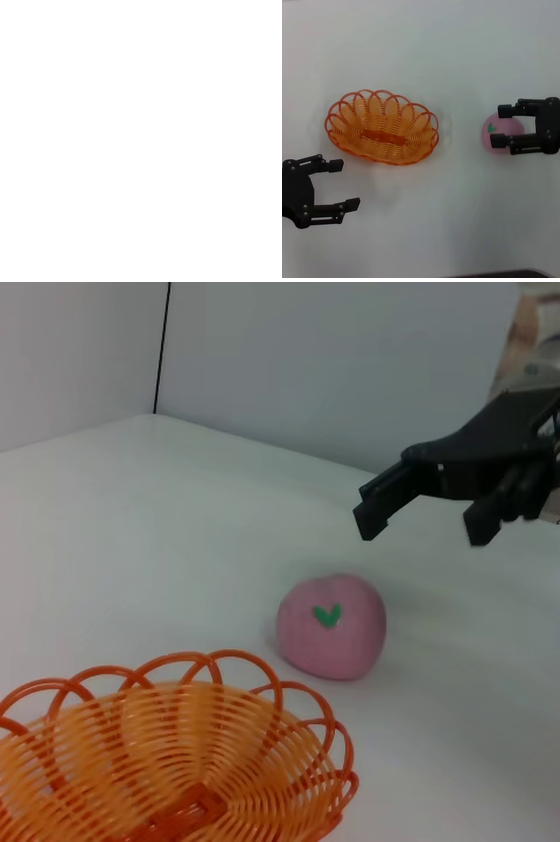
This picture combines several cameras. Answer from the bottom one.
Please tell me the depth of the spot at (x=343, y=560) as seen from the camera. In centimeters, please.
About 54.6 cm.
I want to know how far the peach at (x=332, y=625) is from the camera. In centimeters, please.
About 37.5 cm.
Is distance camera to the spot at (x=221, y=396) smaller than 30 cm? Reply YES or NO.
NO.
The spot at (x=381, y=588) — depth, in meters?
About 0.511 m.
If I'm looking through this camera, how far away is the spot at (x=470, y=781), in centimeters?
About 33.4 cm.
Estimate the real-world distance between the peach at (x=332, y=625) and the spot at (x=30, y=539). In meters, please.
About 0.230 m.
